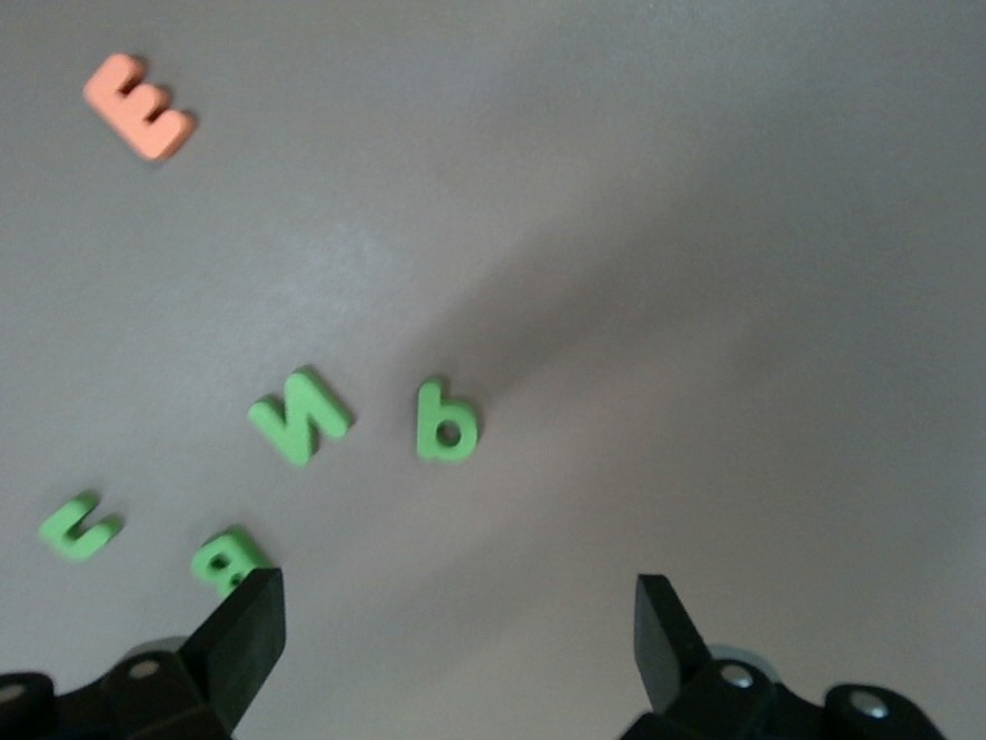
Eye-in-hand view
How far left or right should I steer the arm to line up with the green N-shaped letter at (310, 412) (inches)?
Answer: left by 2.6 in
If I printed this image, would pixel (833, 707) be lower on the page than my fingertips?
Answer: yes
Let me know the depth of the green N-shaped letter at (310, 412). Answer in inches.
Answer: 9.5 in
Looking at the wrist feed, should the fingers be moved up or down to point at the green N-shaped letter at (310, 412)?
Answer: up
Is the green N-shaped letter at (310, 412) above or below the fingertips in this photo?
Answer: above
